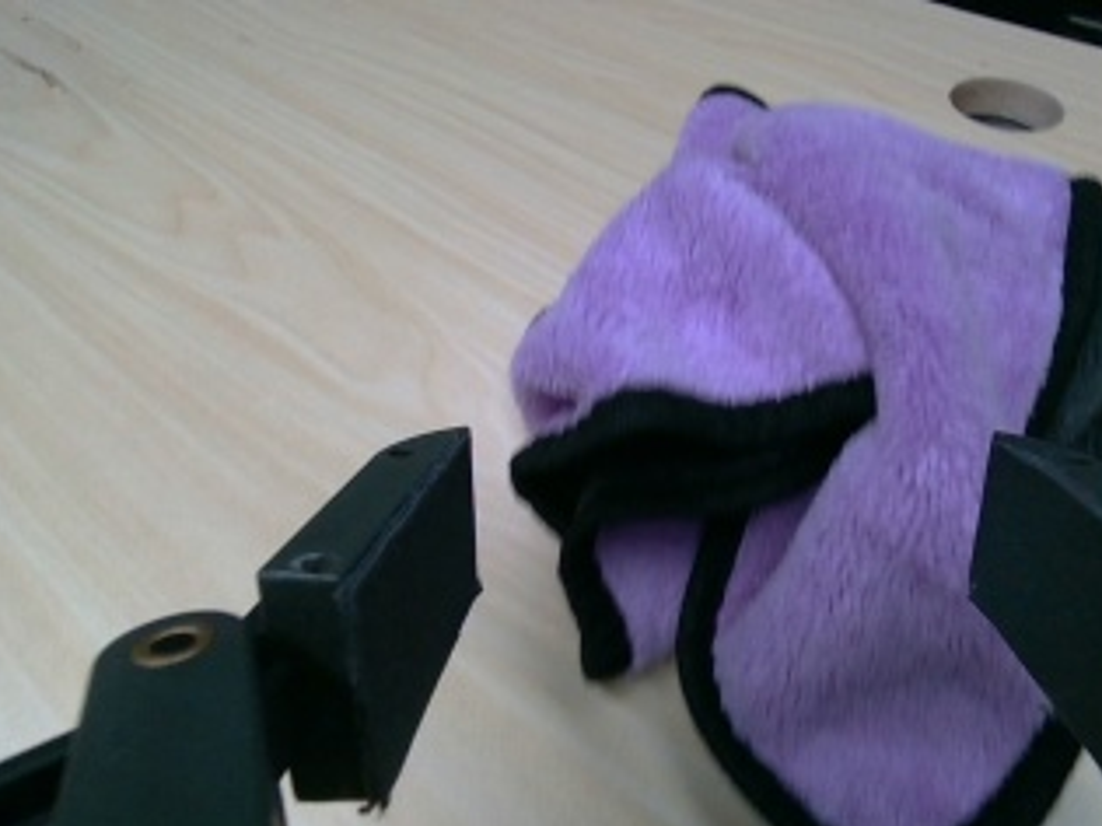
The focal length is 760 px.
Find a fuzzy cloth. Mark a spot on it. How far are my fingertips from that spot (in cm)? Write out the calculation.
Where the fingertips would meet: at (709, 478), depth ≈ 11.2 cm
Fuzzy cloth: at (865, 295), depth ≈ 14.9 cm
Ahead = object depth - fingertip depth = 14.9 - 11.2 = 3.7 cm
Right of the fingertips ≈ 3.4 cm
Down from the fingertips ≈ -3.3 cm
Straight-line distance = sqrt(ahead^2 + right^2 + down^2) = sqrt(3.7^2 + 3.4^2 + (-3.3)^2) = 6.0 cm
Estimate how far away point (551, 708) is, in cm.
16.6
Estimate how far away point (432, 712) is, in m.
0.17
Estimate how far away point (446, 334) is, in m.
0.24
